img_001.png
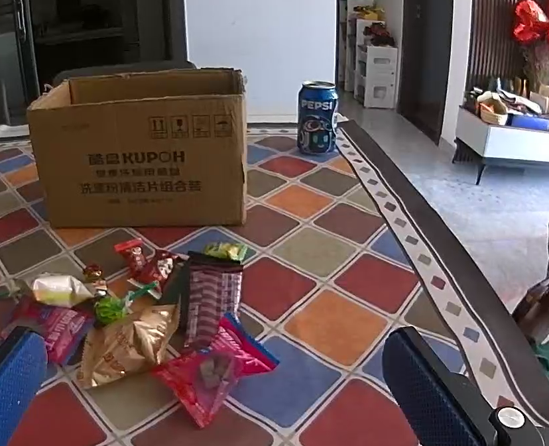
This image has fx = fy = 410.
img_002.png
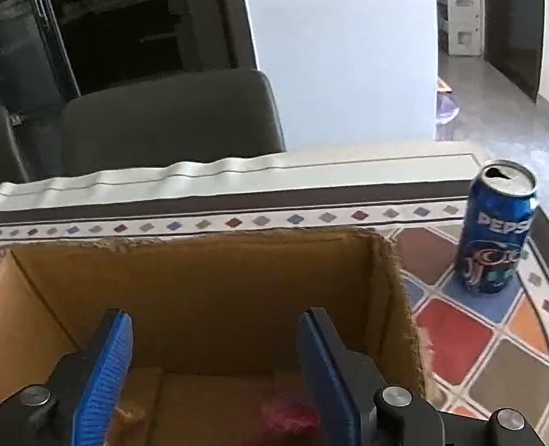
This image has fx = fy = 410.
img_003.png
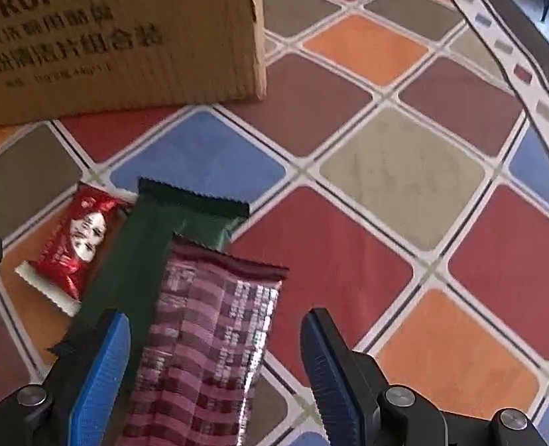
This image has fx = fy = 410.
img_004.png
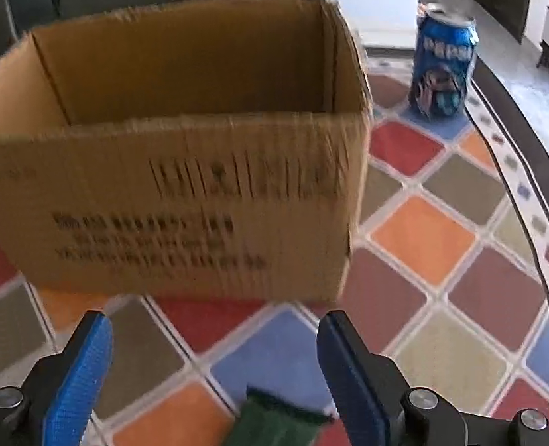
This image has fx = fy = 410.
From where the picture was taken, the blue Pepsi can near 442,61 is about 34.2 centimetres away.
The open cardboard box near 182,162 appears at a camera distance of 16.8 centimetres.
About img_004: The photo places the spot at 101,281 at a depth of 25.8 centimetres.
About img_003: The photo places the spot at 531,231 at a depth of 17.1 centimetres.
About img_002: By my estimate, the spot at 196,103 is 58.9 centimetres from the camera.
